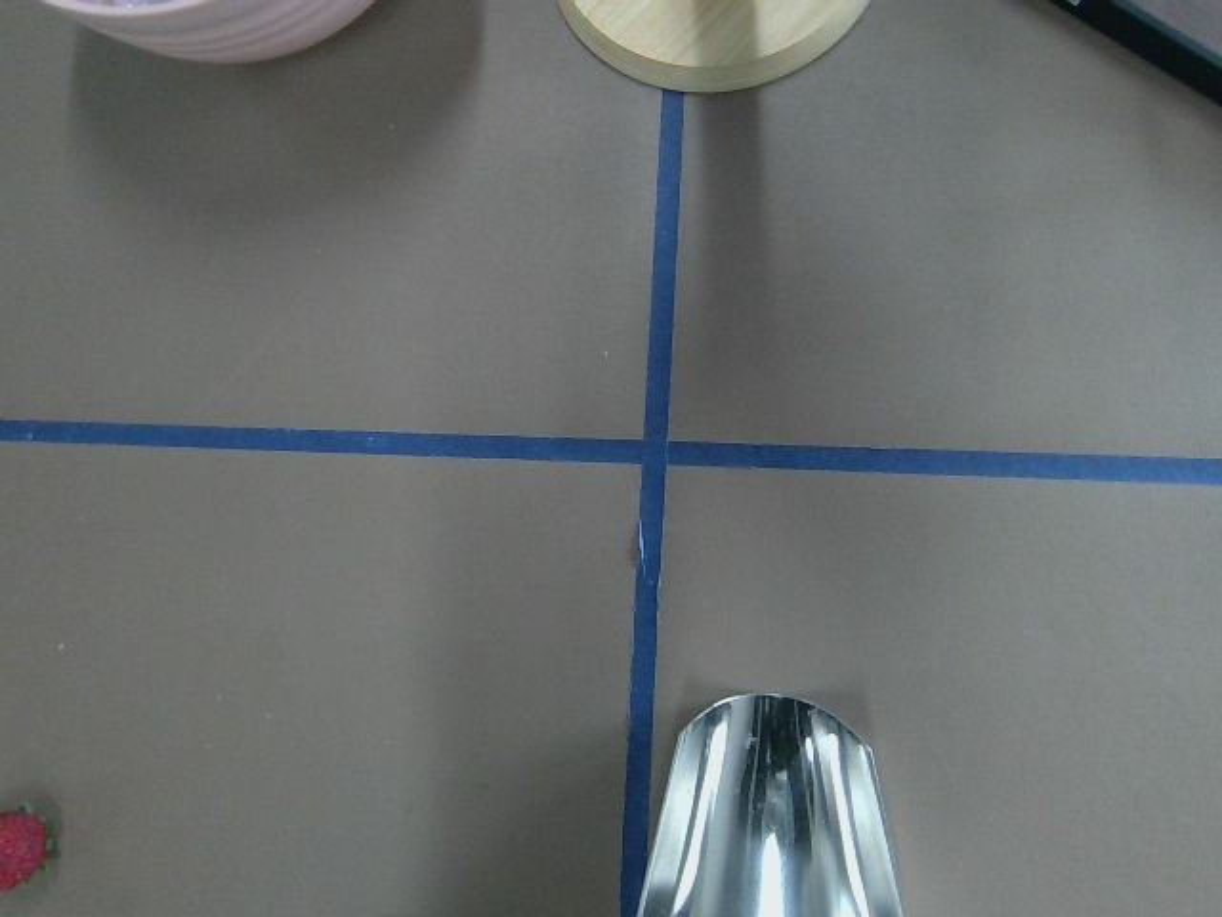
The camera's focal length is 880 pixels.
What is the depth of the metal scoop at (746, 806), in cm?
32.3
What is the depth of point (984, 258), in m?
0.358
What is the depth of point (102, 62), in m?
0.425
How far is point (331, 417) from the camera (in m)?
0.387
